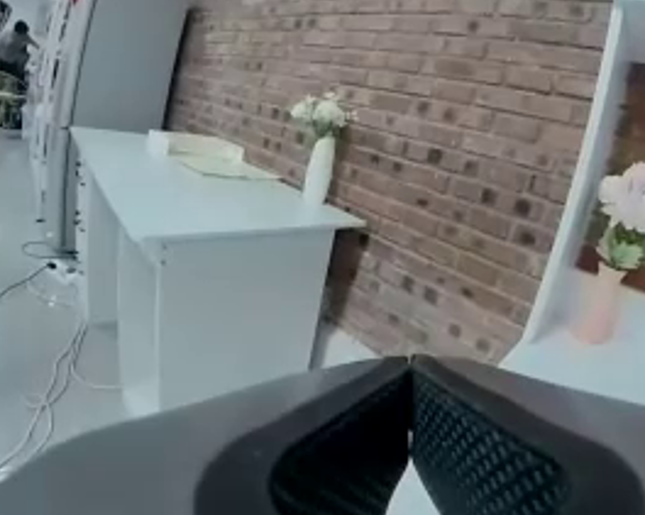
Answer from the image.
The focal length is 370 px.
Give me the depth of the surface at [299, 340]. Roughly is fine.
I'd estimate 109 centimeters.
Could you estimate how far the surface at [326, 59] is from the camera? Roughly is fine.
I'd say 110 centimeters.
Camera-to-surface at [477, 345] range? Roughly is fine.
Approximately 88 centimeters.
